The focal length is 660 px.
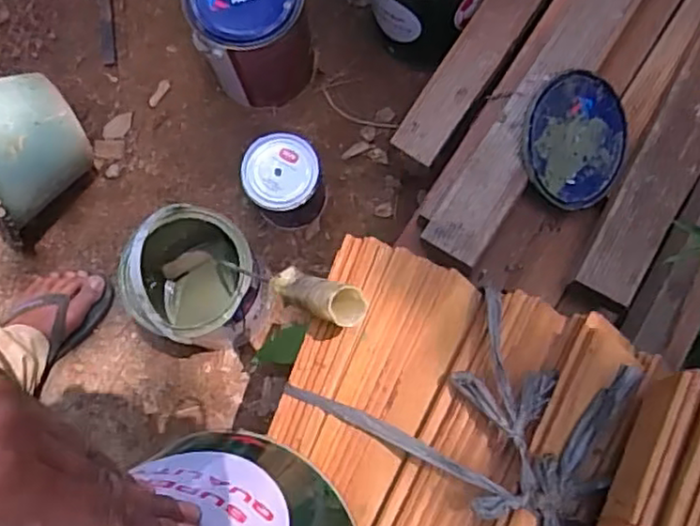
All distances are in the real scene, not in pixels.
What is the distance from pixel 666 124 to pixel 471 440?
19.65 inches

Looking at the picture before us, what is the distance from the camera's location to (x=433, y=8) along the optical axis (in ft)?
3.243

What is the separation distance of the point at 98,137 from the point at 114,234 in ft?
0.536

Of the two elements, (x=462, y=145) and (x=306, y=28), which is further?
(x=306, y=28)

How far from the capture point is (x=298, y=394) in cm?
53.5

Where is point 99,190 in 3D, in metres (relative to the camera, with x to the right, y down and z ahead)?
(-0.400, -0.116, 1.058)

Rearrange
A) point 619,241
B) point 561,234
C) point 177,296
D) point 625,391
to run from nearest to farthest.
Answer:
point 625,391 < point 619,241 < point 561,234 < point 177,296

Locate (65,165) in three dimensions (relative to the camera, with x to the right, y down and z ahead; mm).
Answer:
(-396, -135, 918)

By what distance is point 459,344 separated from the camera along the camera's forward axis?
0.569 metres

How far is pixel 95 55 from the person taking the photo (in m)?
1.103

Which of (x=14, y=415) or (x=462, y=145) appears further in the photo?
(x=462, y=145)

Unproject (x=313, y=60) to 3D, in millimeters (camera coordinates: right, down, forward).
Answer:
(-59, -330, 1077)

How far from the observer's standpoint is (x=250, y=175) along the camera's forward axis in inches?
36.10

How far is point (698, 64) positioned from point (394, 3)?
40.8cm

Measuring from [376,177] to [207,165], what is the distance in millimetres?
269

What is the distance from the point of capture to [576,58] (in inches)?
31.40

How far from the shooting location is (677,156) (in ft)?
2.594

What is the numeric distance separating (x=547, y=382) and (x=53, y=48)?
98.8 cm

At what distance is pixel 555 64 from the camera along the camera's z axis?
0.809m

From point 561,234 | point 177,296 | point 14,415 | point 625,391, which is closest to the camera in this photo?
point 14,415

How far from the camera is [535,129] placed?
753 millimetres

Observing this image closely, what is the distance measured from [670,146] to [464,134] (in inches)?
9.76

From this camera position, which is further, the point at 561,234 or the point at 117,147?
the point at 117,147
